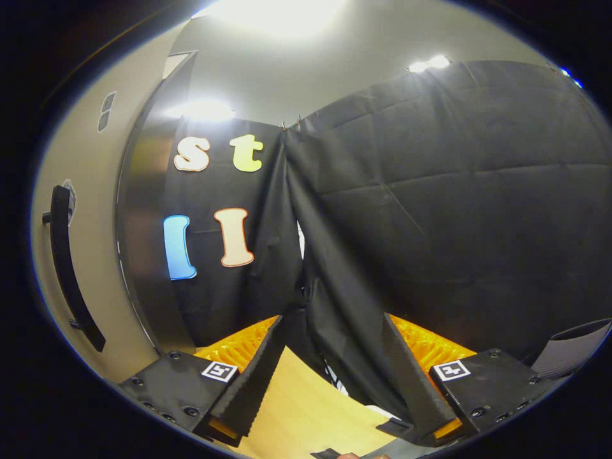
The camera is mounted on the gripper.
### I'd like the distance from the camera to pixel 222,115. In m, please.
It's 0.962 m away.

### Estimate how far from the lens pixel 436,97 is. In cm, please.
Roughly 44.6 cm from the viewpoint.

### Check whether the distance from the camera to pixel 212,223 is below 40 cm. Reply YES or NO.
NO.

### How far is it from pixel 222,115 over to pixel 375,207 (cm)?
106.2 cm

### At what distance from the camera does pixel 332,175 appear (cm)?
The depth is 82.5 cm.

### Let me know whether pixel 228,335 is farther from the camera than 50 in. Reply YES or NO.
NO.

